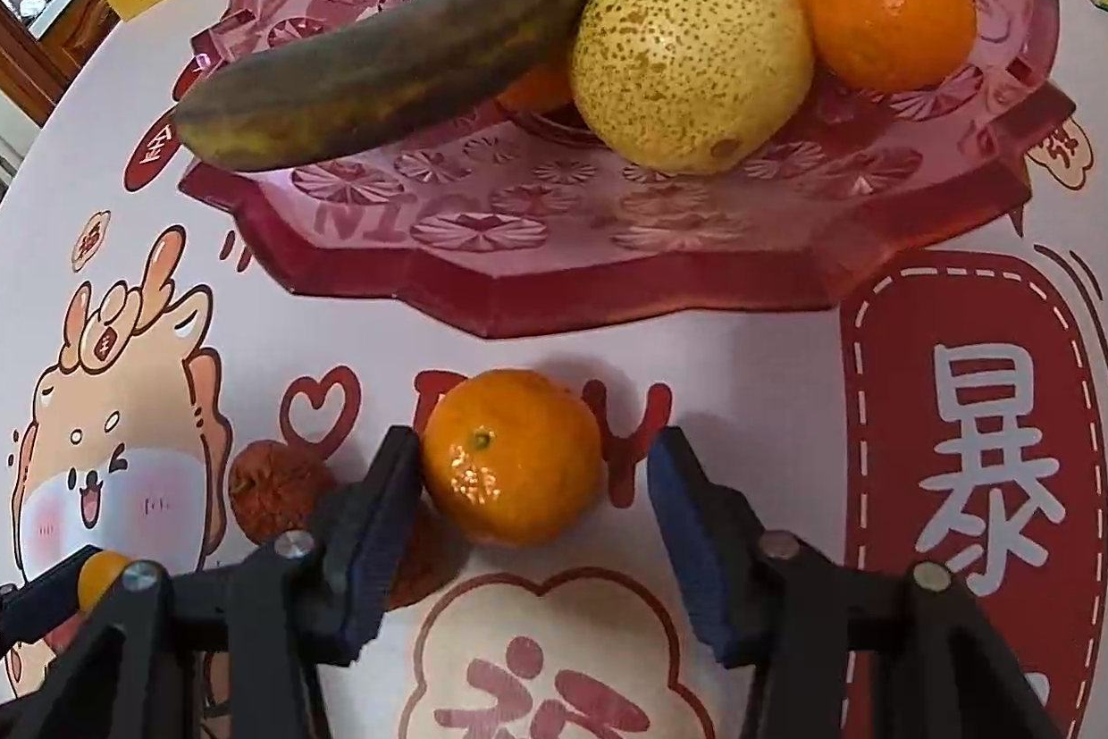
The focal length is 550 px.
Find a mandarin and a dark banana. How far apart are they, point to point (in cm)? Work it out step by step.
Mandarin: pixel (510, 454), depth ≈ 10.4 cm
Dark banana: pixel (390, 74), depth ≈ 10.0 cm
Offset in the image plane ≈ 7.9 cm
Depth offset = 10.4 - 10.0 = 0.4 cm
Distance = √(offset in the image plane² + depth offset²) = √(7.9² + 0.4²) = 7.9 cm
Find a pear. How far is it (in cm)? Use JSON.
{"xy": [689, 52], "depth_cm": 10.7}
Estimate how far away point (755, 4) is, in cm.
10.4
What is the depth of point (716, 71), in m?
0.108
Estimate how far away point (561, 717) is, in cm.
10.3
